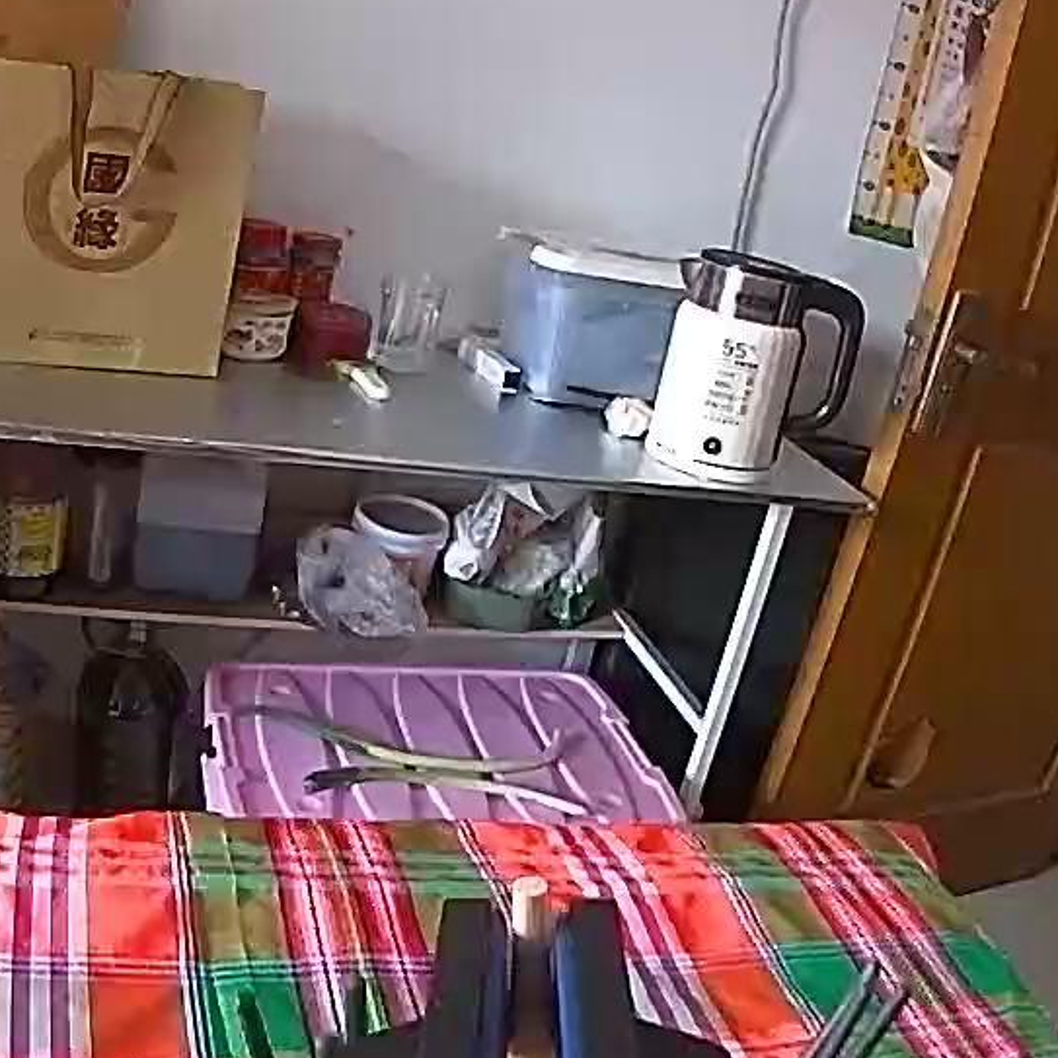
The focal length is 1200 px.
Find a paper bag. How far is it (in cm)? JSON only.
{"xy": [102, 188], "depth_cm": 110.0}
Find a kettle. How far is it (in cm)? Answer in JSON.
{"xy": [719, 408], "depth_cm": 125.7}
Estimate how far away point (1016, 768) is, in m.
1.841
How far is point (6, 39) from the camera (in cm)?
118.2
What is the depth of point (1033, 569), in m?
1.601
